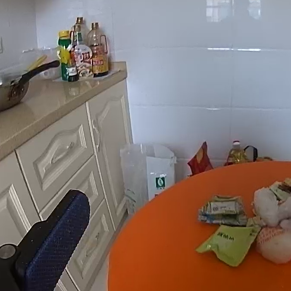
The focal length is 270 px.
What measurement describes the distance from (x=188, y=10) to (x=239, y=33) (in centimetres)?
27.5

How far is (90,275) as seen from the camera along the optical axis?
3.851 feet

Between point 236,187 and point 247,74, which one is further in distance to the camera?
point 247,74

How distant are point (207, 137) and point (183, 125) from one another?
0.143m

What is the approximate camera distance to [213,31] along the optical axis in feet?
3.996

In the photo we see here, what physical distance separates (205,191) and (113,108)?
2.962ft

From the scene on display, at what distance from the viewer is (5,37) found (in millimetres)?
1290

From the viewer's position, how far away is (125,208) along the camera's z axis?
5.136 feet

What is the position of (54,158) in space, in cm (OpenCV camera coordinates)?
(-33.9, 5.3, 97.6)

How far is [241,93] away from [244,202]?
2.999ft

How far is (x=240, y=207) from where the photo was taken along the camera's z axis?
475 millimetres

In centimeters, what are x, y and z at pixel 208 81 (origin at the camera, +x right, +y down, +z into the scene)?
(31.5, -32.2, 133.0)

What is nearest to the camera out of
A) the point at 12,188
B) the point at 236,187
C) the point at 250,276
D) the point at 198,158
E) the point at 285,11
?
the point at 250,276

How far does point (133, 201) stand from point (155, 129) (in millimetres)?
421

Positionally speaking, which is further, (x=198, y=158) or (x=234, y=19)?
(x=198, y=158)

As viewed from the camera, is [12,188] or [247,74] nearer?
[12,188]

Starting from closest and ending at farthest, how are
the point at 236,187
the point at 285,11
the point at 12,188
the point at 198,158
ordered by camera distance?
the point at 236,187 < the point at 12,188 < the point at 285,11 < the point at 198,158

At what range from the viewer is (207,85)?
4.403ft

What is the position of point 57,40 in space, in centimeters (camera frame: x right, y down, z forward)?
(-55.8, -60.5, 151.7)

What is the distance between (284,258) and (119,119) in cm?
118.1

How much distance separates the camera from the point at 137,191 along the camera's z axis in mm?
1439

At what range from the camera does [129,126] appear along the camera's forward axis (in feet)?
5.143

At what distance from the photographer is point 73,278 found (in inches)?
41.21
